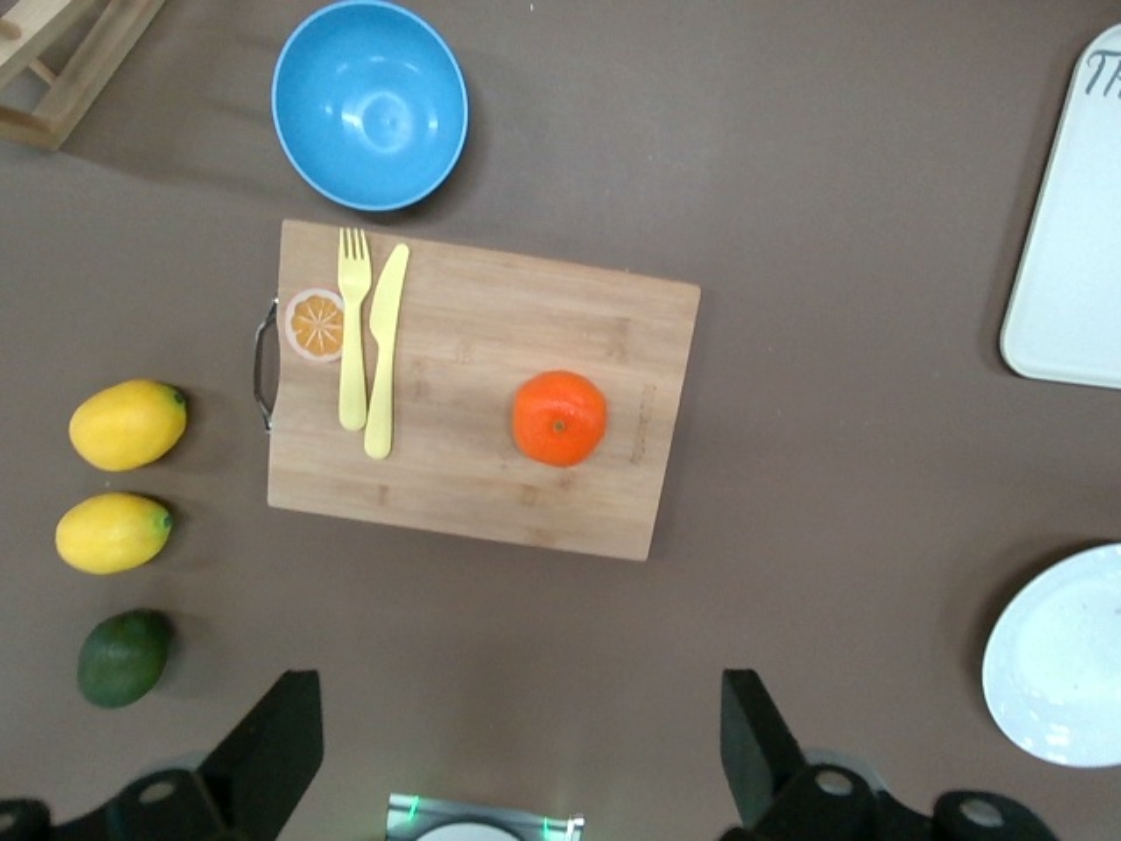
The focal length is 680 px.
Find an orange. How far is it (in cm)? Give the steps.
Position in the image: (557, 403)
Edges: (559, 370), (559, 465)
Size in pixels = 465 - 370 = 95 px
True size ≈ 7.3 cm
Distance from the camera = focal length · true size / size in pixels = 680 · 7.3 / 95 = 52.3 cm
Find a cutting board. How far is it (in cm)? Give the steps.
Position in the image: (493, 319)
Edges: (279, 362), (673, 422)
Size in pixels = √((673 - 279)² + (422 - 362)²) = 399 px
True size ≈ 32.6 cm
Distance from the camera = focal length · true size / size in pixels = 680 · 32.6 / 399 = 55.6 cm
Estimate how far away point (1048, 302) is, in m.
0.552
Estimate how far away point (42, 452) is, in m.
0.576
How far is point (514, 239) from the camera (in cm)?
54.1
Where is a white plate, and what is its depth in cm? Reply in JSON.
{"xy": [1053, 656], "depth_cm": 62.4}
